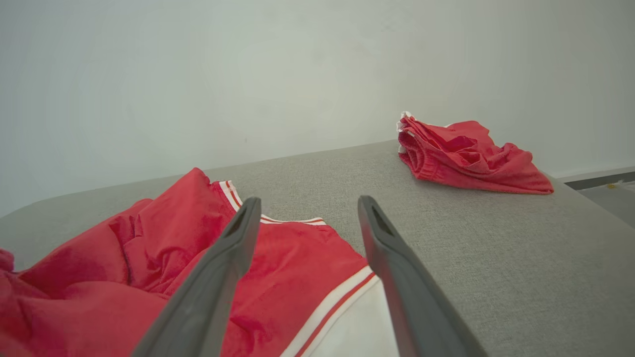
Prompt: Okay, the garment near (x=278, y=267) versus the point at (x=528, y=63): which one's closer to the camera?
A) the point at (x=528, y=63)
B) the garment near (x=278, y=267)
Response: B

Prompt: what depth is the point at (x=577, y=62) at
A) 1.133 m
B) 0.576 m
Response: B

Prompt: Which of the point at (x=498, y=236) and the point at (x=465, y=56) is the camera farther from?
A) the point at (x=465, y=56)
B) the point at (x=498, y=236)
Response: A

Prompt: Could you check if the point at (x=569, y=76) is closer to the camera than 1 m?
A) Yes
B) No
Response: A

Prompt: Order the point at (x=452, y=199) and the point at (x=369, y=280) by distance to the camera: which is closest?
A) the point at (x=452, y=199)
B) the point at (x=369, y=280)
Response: B

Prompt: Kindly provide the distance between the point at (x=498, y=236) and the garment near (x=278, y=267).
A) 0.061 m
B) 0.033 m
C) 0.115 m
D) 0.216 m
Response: D

